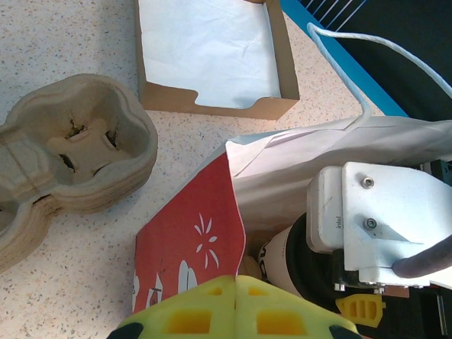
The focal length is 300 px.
- Quick one: in the hand's frame, is the gift bag at column 203, row 214 up or down from the tool line, and how far? (in millimetres)
- up 3 mm
- Quick one: in the hand's frame, is the cardboard box at column 157, row 97 up or down from the tool line, and how far? (in millimetres)
- up 4 mm
- I need to line up with the cardboard box at column 157, row 97. How far sideways? (in millimetres)
- left 93 mm
- How much further along its pointing direction must the tool tip go to reach the level of the gift bag at column 203, row 214? (in millimetres)
- about 40 mm
- What's the approach distance from the fingertips to the cardboard box at column 157, row 97? (in millimetres)
- about 286 mm
